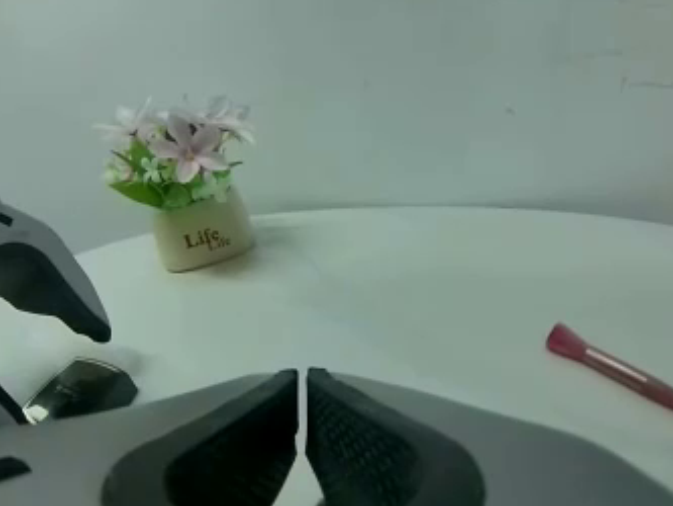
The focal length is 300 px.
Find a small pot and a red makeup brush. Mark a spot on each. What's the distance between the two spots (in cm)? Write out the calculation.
Small pot: pixel (201, 233), depth: about 33.6 cm
Red makeup brush: pixel (560, 343), depth: about 15.1 cm
Difference in the image plane: about 28.4 cm
Depth difference = 33.6 - 15.1 = 18.5 cm
Total distance = sqrt(difference in the image plane^2 + depth difference^2) = sqrt(28.4^2 + 18.5^2) = 33.9 cm
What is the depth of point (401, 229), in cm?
36.1
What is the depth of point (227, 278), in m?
0.319
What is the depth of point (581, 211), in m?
0.330
